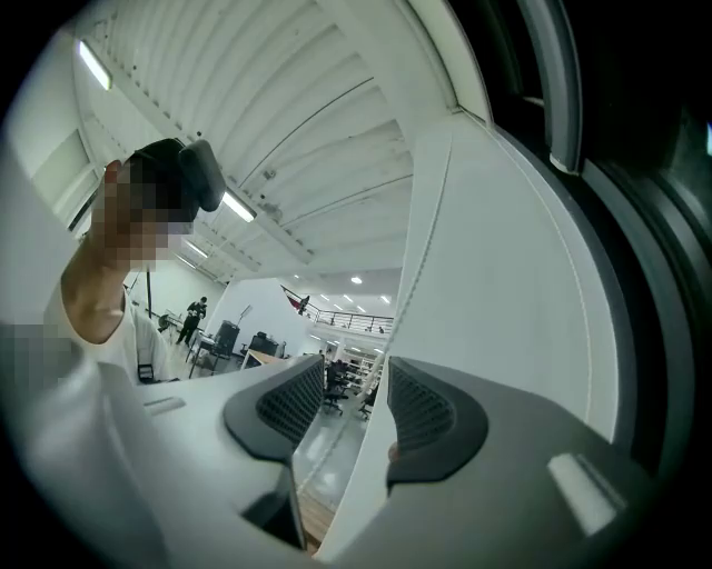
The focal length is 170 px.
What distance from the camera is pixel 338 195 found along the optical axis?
4.746 feet

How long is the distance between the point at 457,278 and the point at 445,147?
38.4 centimetres

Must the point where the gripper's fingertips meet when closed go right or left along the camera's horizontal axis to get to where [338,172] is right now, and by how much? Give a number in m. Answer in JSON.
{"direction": "left", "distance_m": 0.119}

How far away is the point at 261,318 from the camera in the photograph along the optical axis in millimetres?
4239

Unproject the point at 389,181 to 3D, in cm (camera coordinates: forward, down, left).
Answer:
(120.4, -76.3, -28.2)

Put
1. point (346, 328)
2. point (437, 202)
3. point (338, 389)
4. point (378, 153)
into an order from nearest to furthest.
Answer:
point (437, 202)
point (378, 153)
point (338, 389)
point (346, 328)

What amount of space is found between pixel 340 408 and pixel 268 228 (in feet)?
11.958

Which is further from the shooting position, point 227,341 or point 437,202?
point 227,341

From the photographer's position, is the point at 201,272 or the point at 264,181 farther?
the point at 201,272

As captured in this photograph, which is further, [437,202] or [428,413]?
[437,202]

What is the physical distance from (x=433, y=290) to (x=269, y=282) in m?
4.937

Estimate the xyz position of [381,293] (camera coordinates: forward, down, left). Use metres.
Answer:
(3.858, 0.364, -0.625)

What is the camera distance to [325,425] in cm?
225.7

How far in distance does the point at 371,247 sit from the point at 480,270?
179.5 centimetres

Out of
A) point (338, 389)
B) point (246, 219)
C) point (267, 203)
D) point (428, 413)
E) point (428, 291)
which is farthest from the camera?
point (338, 389)

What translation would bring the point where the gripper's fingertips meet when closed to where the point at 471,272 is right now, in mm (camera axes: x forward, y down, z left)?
(60, -59, -138)

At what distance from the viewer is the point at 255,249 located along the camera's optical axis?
2894mm

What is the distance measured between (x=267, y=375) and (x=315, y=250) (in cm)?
241.9

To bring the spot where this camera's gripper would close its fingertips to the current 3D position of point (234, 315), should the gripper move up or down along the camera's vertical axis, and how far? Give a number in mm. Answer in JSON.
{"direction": "down", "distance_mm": 911}

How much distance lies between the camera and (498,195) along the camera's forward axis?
18.6 cm

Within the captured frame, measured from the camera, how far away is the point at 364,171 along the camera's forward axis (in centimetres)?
119.0

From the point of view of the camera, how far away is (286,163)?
1258mm

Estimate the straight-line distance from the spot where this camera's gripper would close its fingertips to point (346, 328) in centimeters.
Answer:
449.2

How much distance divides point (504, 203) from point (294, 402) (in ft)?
1.017

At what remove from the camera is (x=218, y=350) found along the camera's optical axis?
2995 millimetres

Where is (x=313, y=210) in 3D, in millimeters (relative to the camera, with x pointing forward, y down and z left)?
(1699, -725, 437)

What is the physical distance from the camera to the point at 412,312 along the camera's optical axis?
0.184 m
